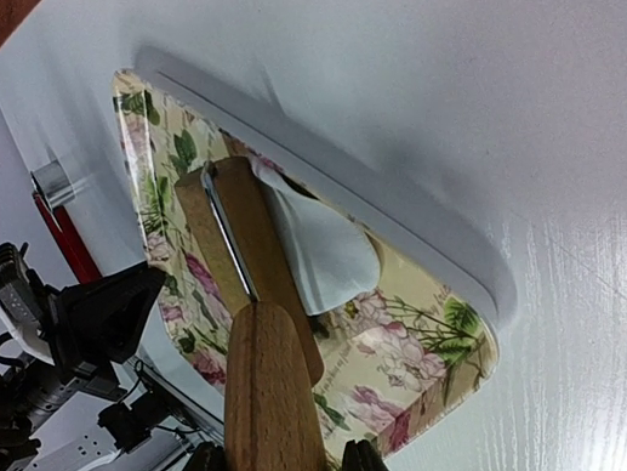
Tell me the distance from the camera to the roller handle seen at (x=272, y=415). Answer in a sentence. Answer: That's 95 mm.
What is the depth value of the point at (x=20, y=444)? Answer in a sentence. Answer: I'd estimate 259 mm.
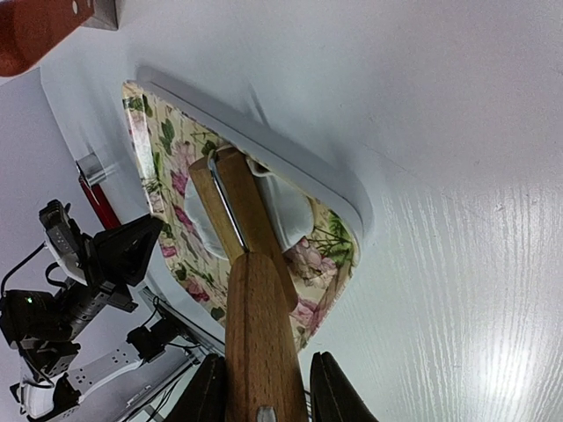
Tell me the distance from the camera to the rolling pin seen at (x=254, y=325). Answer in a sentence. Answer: That's 102 mm.
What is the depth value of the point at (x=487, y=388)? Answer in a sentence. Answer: I'd estimate 131 mm.
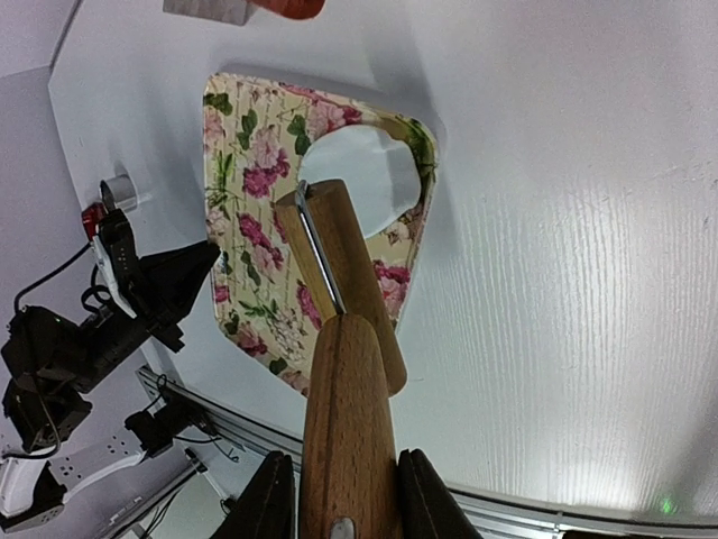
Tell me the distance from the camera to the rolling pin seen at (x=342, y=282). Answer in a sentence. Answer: That's 147 mm.
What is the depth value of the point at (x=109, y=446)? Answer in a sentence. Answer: I'd estimate 543 mm.
